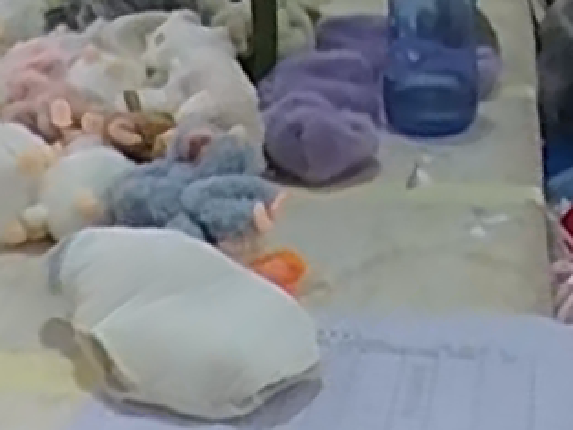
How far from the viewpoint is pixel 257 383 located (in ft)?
2.245

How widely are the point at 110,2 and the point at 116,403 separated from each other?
0.678 m

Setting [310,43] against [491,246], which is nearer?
[491,246]

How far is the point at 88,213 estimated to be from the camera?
881 millimetres

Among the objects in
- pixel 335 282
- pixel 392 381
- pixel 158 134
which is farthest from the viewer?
pixel 158 134

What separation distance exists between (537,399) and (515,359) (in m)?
0.049

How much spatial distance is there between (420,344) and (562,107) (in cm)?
85.5

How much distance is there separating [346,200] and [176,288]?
251 mm

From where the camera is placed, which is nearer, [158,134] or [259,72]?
[158,134]

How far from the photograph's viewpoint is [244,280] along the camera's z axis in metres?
0.752

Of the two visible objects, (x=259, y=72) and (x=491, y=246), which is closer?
(x=491, y=246)

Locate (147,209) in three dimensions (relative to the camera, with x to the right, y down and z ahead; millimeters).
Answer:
(-102, -4, 855)

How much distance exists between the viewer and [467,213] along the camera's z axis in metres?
0.919

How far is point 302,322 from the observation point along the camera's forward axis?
73.3 cm

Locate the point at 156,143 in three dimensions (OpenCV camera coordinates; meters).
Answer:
(-0.102, -0.056, 0.914)

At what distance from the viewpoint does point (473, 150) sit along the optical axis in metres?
1.011

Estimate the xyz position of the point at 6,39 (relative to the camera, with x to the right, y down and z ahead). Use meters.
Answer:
(-0.305, -0.192, 1.274)

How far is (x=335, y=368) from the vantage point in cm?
72.7

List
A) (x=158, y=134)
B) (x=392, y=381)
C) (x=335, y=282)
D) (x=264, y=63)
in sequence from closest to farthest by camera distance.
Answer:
(x=392, y=381), (x=335, y=282), (x=158, y=134), (x=264, y=63)

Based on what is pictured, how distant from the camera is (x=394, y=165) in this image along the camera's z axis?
3.302 feet

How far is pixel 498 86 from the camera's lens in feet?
3.839

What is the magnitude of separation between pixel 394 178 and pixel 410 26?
6.54 inches

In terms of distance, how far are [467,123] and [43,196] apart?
418 millimetres
